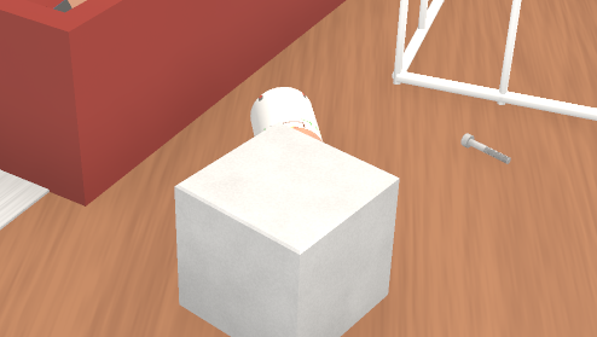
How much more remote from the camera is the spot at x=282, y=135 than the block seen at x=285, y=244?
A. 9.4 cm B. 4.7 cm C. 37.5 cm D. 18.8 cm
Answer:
B
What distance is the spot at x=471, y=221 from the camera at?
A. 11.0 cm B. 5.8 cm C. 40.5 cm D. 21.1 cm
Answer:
C
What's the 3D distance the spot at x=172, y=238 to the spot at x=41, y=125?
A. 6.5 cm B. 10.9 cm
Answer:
A
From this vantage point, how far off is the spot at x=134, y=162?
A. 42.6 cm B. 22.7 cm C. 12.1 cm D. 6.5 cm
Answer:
A
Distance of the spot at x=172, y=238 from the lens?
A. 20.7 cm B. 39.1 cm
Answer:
B
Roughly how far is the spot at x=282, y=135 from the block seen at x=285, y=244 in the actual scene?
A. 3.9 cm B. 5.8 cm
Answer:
B
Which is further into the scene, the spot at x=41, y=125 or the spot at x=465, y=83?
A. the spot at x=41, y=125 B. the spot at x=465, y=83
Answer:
B
